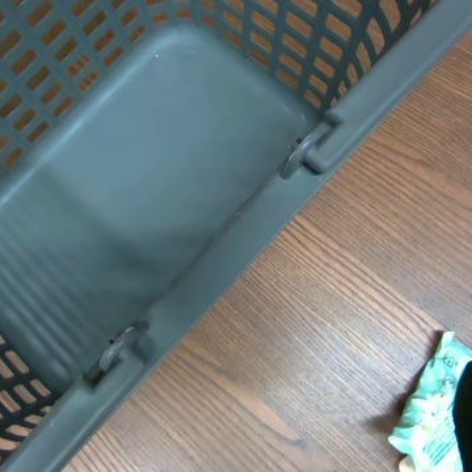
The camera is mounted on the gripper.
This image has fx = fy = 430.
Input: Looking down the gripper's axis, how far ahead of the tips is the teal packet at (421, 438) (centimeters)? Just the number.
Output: 17.7
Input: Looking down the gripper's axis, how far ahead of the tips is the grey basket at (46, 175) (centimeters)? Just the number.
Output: 36.1
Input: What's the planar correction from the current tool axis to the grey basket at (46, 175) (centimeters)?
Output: left by 16.7 and down by 6.5
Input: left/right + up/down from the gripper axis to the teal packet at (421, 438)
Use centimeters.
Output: right by 18.5 and down by 23.9
